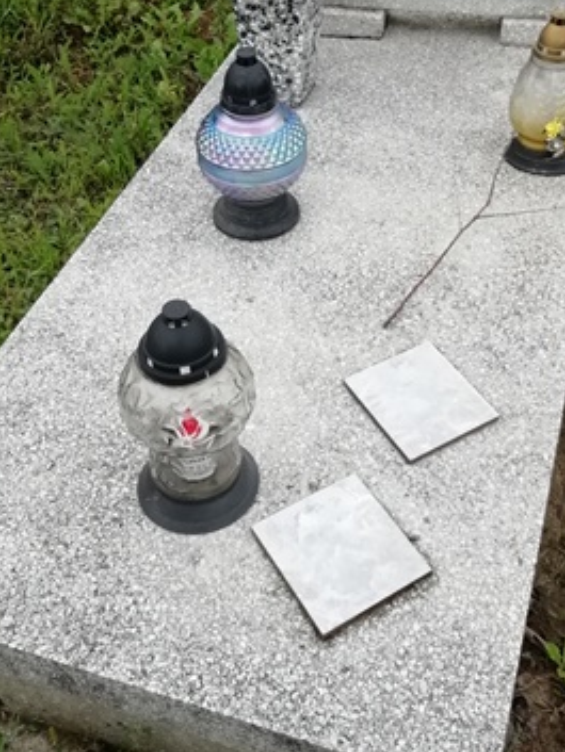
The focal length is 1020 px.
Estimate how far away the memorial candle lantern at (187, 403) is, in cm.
116.4
